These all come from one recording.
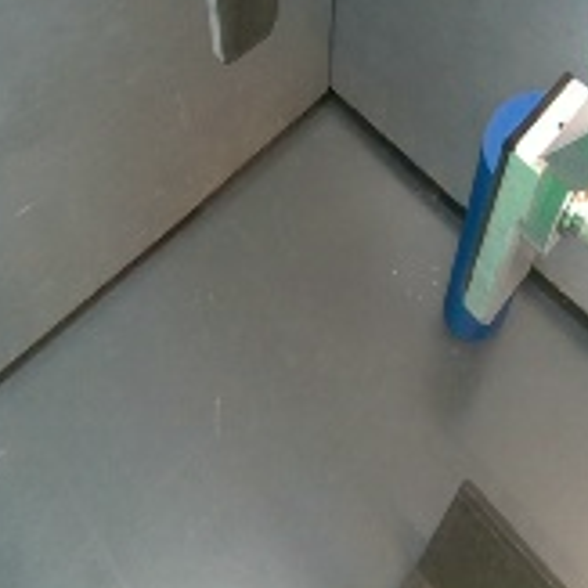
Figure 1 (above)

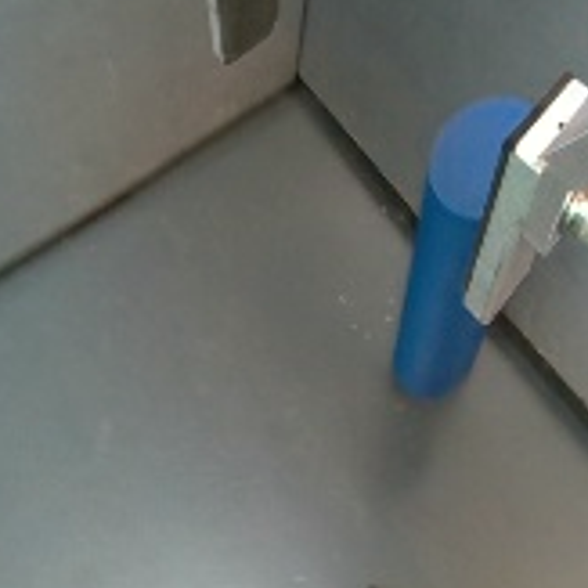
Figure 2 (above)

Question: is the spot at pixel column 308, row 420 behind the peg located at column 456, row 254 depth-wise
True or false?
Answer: true

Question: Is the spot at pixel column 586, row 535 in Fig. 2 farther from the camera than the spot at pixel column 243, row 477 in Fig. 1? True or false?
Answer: false

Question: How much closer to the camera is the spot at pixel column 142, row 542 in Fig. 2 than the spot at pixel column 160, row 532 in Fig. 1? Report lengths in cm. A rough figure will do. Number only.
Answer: 4

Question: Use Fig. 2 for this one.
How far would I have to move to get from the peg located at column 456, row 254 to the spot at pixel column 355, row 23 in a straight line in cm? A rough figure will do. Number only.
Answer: 18

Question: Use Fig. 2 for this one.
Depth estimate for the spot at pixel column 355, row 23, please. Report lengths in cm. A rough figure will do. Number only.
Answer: 33

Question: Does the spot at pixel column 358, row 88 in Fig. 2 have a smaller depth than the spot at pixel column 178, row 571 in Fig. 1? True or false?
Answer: false

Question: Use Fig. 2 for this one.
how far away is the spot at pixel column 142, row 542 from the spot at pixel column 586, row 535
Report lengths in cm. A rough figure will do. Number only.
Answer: 19

